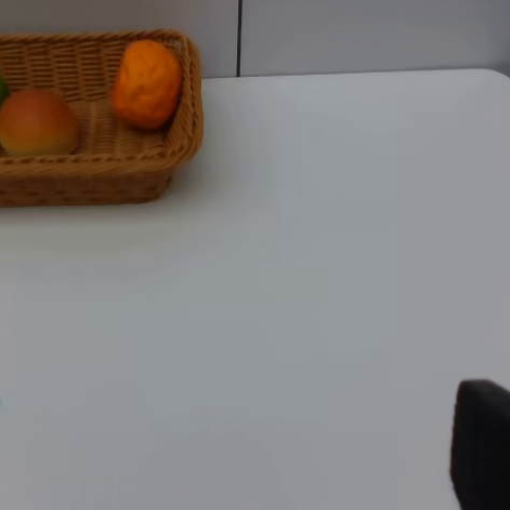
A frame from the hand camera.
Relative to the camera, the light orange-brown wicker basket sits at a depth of 48.2 cm.
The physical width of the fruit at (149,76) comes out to 5.4 cm.
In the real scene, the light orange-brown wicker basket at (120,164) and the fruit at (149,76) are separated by 10.5 cm, point to point.
